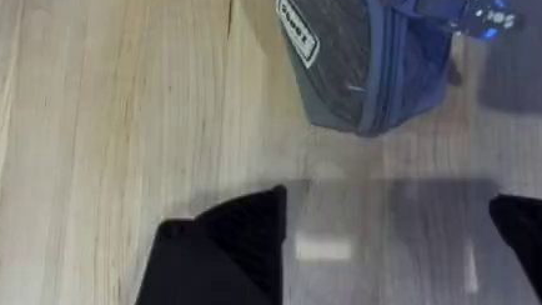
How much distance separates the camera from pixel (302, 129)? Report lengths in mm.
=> 259 mm
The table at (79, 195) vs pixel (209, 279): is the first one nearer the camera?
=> no
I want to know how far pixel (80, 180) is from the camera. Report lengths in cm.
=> 27.5 cm
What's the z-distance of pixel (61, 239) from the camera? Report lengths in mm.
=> 270 mm
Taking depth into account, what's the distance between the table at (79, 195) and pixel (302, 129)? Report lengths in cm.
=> 13.8 cm
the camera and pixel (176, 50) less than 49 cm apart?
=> yes
